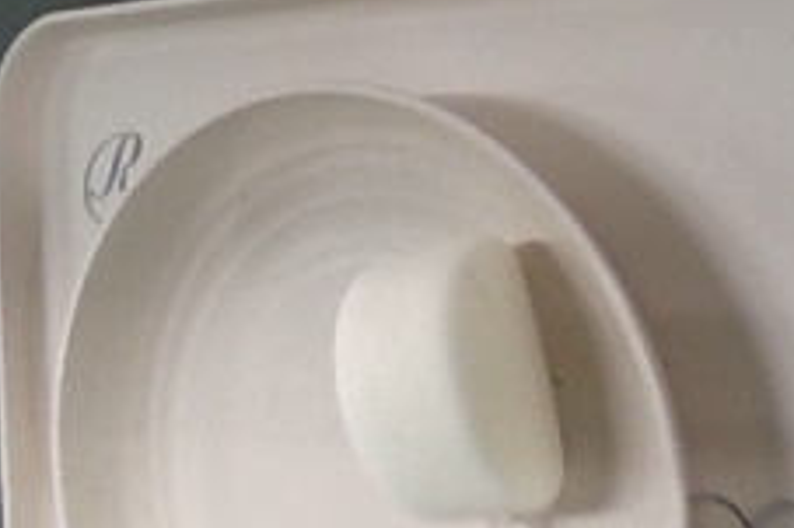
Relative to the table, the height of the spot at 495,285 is 2.6 cm.
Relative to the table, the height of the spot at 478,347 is 3.5 cm.
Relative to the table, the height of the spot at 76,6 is 0.0 cm.
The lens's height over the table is 27.5 cm.
